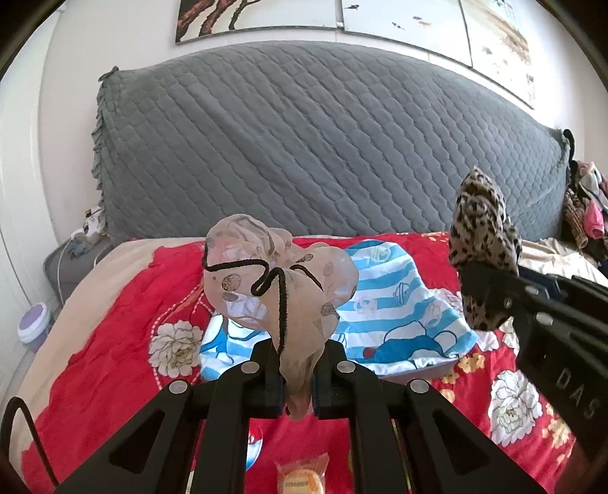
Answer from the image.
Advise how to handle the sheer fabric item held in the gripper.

Grip it gently and avoid pulling hard, since the thin, sheer fabric could snag or tear.

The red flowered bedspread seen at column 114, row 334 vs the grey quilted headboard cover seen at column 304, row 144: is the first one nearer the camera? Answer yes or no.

yes

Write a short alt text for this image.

A black gripper holds a sheer beige fabric piece above a red floral bed.

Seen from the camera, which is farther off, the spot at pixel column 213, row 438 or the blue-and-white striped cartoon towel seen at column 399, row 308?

the blue-and-white striped cartoon towel seen at column 399, row 308

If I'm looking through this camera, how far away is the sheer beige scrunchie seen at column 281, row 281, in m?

0.092 m

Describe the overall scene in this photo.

A bed with a red floral cover stands against a tall grey quilted headboard, with pictures hanging on the wall above. A black gripper in the foreground holds a sheer beige piece of fabric, and a blue-and-white striped cloth lies on the bed behind it. A leopard-print piece of fabric is also visible near a black arm on the right.

